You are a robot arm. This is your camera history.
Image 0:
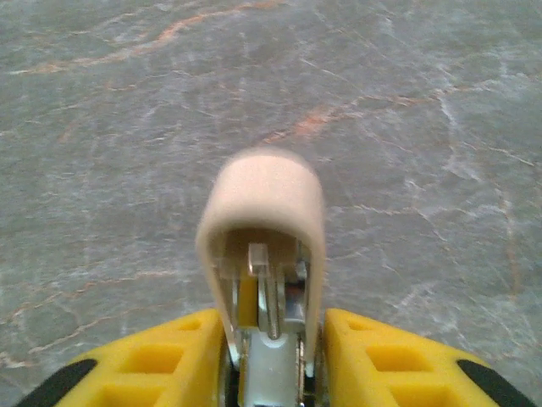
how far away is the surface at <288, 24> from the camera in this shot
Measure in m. ~0.189 meters
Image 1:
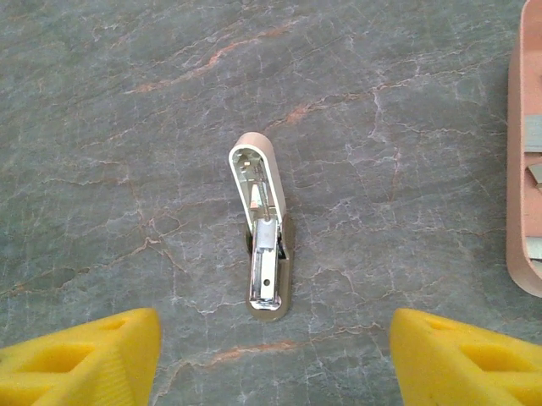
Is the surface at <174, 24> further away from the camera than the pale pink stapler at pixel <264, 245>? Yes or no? Yes
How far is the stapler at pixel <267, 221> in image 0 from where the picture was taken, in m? ~0.058 meters
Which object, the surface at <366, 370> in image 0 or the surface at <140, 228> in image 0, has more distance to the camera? The surface at <140, 228> in image 0
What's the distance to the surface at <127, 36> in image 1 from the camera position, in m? ~0.369 meters
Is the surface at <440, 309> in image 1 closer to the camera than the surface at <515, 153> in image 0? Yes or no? No
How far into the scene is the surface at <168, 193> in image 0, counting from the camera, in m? ~0.144 meters
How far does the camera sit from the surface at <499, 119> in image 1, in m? ~0.215 meters
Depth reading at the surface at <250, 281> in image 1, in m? ~0.202 meters
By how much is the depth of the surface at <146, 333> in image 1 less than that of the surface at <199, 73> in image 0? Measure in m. 0.094 meters
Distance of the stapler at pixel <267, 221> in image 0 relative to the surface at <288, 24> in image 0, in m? ~0.169 meters
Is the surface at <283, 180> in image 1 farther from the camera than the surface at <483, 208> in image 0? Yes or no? Yes
